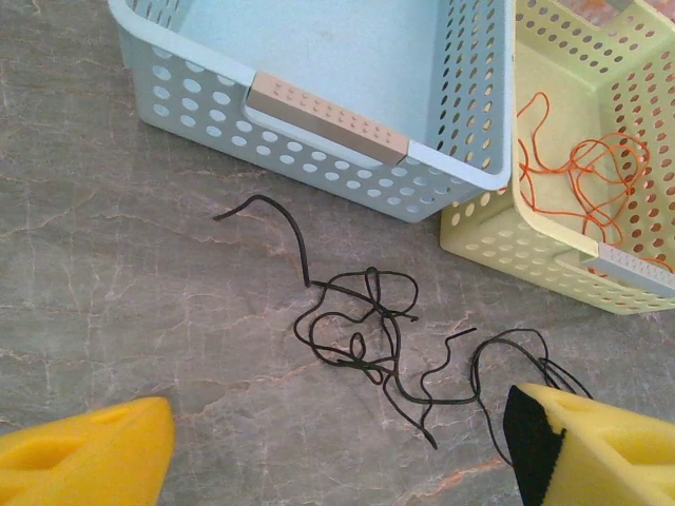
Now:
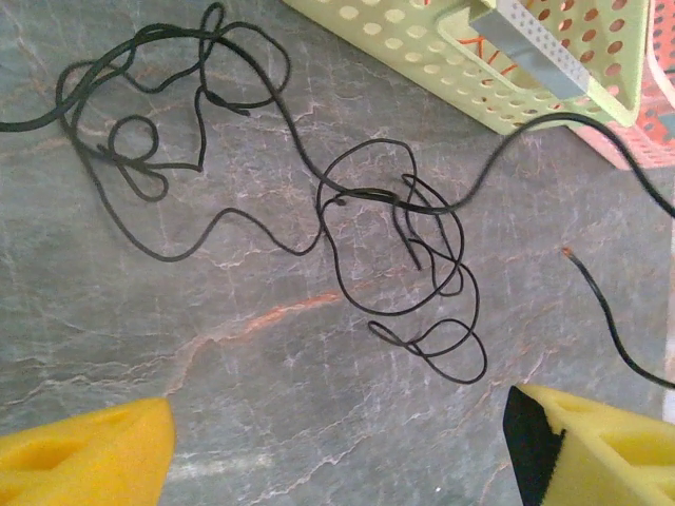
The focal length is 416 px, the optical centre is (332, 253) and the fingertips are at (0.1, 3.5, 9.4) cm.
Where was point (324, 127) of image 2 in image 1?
[476, 327]
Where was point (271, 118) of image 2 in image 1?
[442, 326]
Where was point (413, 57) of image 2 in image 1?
[537, 273]
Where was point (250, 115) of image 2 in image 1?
[429, 326]
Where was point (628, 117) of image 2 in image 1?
out of view
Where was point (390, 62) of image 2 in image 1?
[519, 275]
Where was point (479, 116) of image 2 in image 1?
[595, 303]
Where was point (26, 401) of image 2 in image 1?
out of view
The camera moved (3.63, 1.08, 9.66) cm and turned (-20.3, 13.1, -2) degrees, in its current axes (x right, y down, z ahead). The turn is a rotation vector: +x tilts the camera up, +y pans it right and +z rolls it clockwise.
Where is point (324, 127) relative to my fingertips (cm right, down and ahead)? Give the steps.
Same point in image 1: (476, 327)
Lens distortion: small
Corrected for the turn = (476, 327) rotated by (20.3, -13.1, 2) degrees = (375, 181)
Parallax in y = 181 - 127 = 54 px
Pixels from centre = 181 - 253 = -72 px
Depth = (focal length * move down - pixels from centre * move ahead) / parallax = (416 * 1.08 - (-72) * 9.66) / 54 = (449.28 - (-695.52)) / 54 = 1144.8 / 54 = 21.2 cm
Right of the camera = (x - centre x) * depth / focal length = (324 - 332) * 21.2 / 416 = -0.4 cm
Down from the camera = (y - centre y) * depth / focal length = (127 - 253) * 21.2 / 416 = -6.4 cm
From the fingertips = (right, down, depth) - fingertips = (-0.4, -6.4, 21.2) - (0.1, 3.5, 9.4) = (-0.5, -9.9, 11.8) cm
Between the fingers? no
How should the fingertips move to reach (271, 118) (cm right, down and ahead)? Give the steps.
Same point in image 1: (442, 326)
Lens distortion: small
Corrected for the turn = (442, 326) rotated by (20.3, -13.1, 2) degrees = (344, 179)
Parallax in x = 344 - 271 = 73 px
Pixels from centre = 344 - 332 = 12 px
Depth = (focal length * move right - pixels from centre * move ahead) / parallax = (416 * 3.63 - 12 * 9.66) / 73 = (1510.08 - 115.92) / 73 = 1394.16 / 73 = 19.1 cm
Right of the camera = (x - centre x) * depth / focal length = (271 - 332) * 19.1 / 416 = -2.8 cm
Down from the camera = (y - centre y) * depth / focal length = (118 - 253) * 19.1 / 416 = -6.2 cm
From the fingertips = (right, down, depth) - fingertips = (-2.8, -6.2, 19.1) - (0.1, 3.5, 9.4) = (-2.9, -9.7, 9.7) cm
Between the fingers? no
